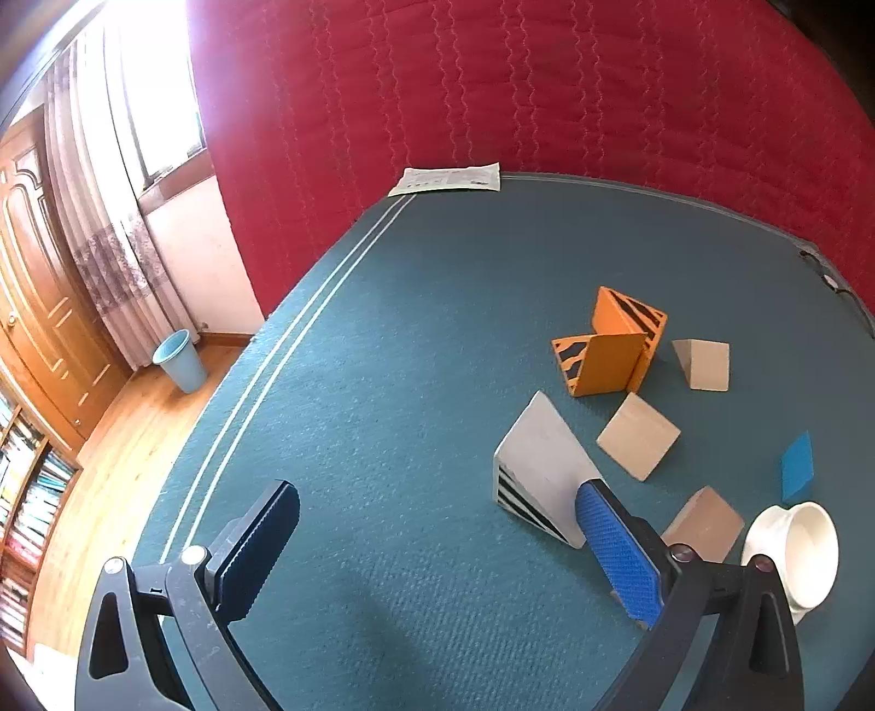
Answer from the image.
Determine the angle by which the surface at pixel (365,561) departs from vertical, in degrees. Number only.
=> 90
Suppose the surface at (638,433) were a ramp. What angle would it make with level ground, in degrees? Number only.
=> 45
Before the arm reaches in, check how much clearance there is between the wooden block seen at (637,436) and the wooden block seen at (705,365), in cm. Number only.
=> 4.8
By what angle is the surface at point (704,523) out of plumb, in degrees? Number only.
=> 88
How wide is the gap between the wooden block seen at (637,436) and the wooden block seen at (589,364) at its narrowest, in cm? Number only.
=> 1.6
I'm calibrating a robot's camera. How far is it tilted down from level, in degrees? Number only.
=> 44
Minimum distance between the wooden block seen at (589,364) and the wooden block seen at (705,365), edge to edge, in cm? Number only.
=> 4.3
